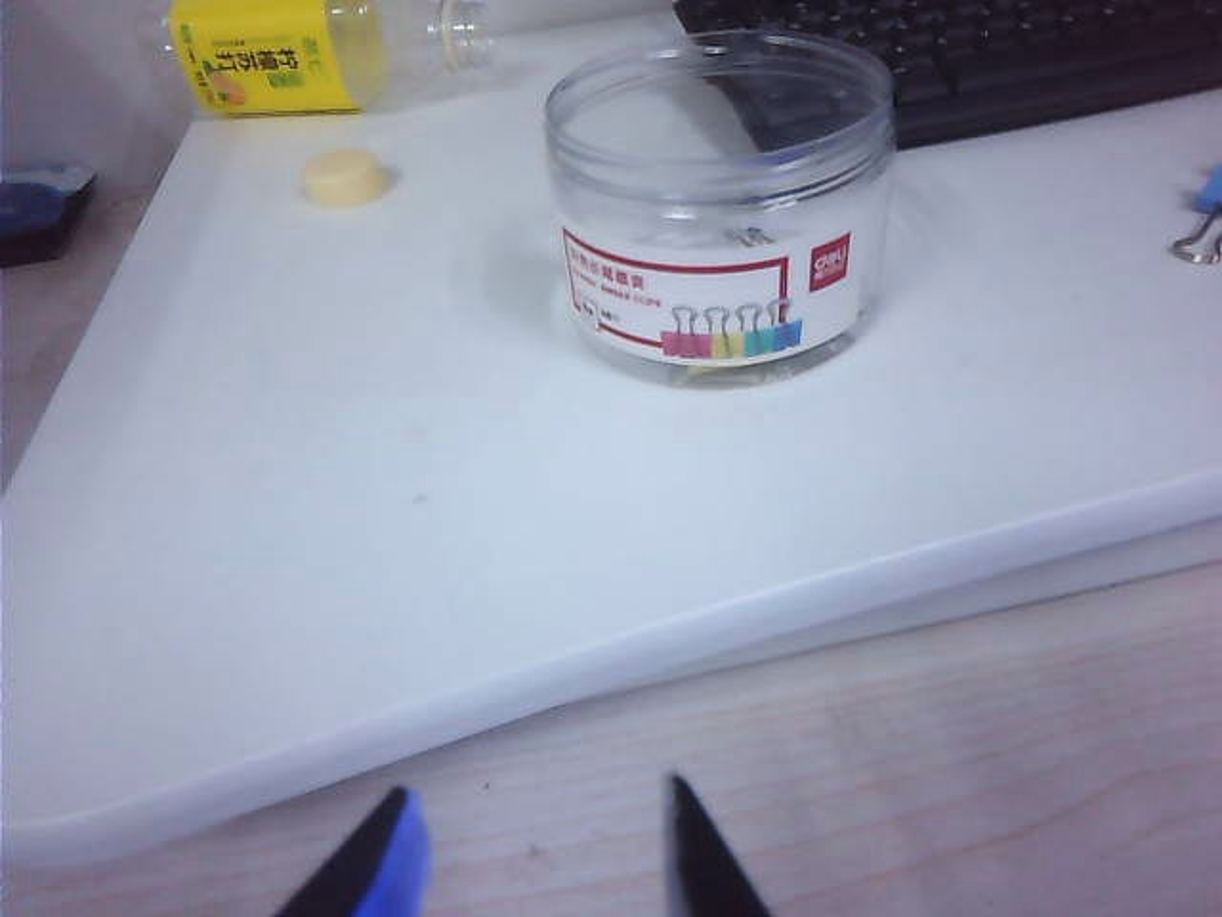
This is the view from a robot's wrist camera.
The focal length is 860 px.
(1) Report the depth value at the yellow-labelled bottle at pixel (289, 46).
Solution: The depth is 42.6 centimetres.
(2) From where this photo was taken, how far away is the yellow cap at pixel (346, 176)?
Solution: I'd say 36.8 centimetres.
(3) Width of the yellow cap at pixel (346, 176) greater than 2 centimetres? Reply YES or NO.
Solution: YES.
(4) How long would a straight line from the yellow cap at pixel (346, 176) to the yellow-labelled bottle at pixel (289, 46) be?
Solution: Roughly 11.1 centimetres.
